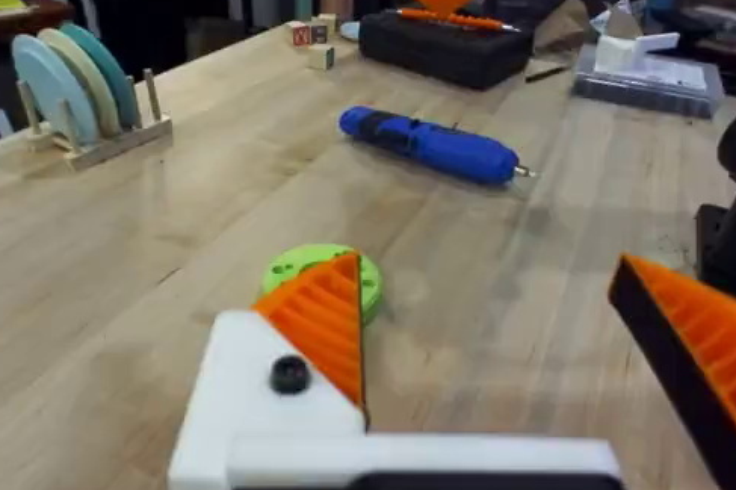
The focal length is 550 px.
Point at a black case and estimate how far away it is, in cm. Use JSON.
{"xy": [472, 58], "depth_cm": 76.7}
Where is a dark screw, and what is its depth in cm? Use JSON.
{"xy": [290, 378], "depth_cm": 12.4}
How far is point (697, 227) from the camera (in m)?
0.523
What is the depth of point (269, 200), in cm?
52.9
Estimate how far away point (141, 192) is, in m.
0.527
